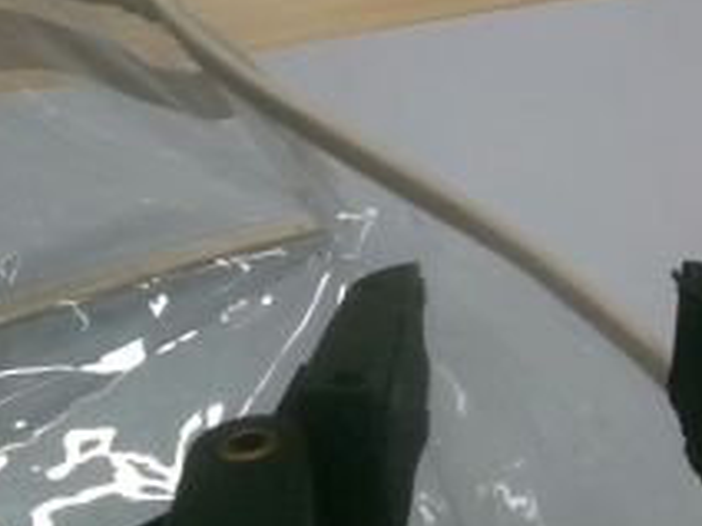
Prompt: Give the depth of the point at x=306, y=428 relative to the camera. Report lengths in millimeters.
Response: 75 mm.

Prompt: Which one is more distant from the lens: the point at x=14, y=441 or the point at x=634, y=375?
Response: The point at x=634, y=375.

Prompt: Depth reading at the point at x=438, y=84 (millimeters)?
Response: 385 mm.

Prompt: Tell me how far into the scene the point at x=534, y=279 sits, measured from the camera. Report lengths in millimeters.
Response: 346 mm.

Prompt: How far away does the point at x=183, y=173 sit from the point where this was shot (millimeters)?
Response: 345 mm.

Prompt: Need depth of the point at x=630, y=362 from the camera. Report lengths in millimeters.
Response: 346 mm.

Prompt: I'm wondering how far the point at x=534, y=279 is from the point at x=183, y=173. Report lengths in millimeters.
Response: 171 mm.

